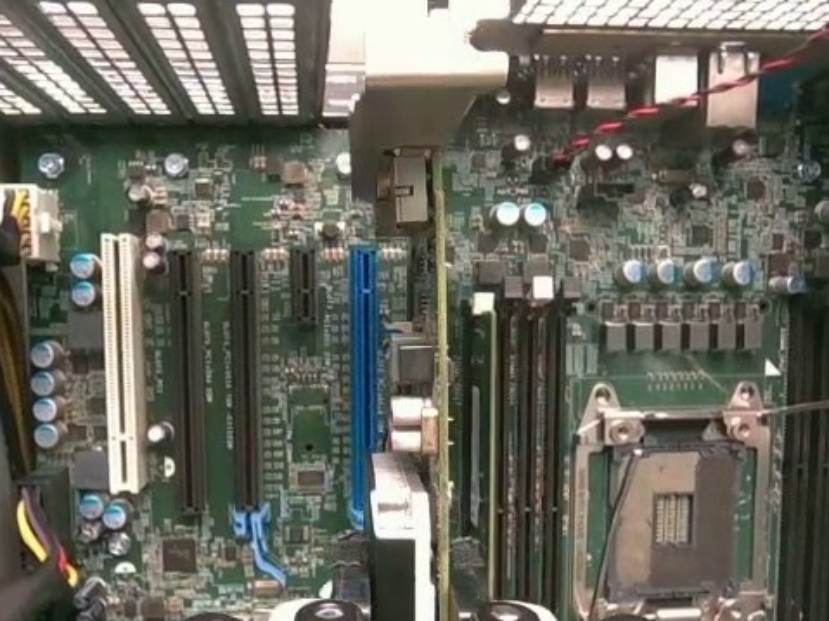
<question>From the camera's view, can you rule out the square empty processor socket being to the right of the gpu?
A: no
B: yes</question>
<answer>A</answer>
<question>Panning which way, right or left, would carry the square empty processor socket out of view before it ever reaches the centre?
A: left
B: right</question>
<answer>A</answer>
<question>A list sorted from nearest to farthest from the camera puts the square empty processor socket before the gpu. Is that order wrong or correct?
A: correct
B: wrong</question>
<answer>B</answer>
